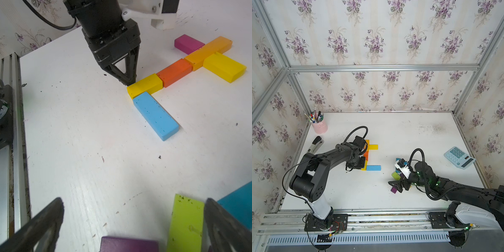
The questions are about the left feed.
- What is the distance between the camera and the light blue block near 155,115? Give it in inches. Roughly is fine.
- Its depth is about 9 in.
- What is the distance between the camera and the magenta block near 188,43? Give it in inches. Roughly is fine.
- Its depth is about 12 in.
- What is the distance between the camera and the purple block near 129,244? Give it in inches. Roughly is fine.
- Its depth is about 6 in.
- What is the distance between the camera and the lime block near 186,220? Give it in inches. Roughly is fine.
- Its depth is about 6 in.
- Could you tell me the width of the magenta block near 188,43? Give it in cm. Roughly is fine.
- 3 cm wide.
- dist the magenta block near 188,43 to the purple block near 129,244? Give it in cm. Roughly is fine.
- Just about 33 cm.
